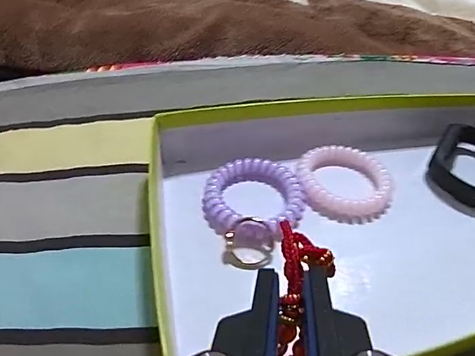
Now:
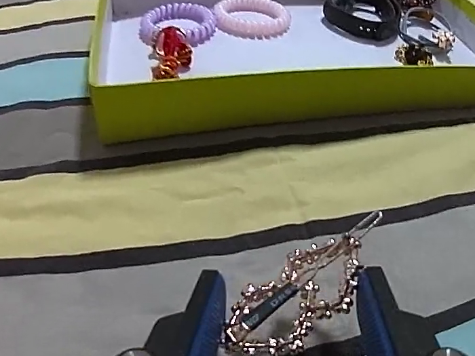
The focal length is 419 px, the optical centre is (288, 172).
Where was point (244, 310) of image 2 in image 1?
out of view
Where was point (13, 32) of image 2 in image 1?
[35, 181]
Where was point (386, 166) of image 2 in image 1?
out of view
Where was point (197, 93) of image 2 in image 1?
out of view
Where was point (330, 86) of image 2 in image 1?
[467, 342]
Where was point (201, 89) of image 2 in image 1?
out of view
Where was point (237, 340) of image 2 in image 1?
out of view
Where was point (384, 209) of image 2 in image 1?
out of view
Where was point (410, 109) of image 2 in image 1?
out of view
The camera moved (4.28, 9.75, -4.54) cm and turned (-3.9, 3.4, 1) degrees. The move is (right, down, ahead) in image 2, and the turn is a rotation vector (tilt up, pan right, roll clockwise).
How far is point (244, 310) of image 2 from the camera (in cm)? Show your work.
Same point in image 1: out of view, so can't triangulate
Depth: about 11.8 cm
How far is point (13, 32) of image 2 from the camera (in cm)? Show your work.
Same point in image 1: (35, 181)
Lens distortion: too large to triangulate
Depth: about 24.7 cm
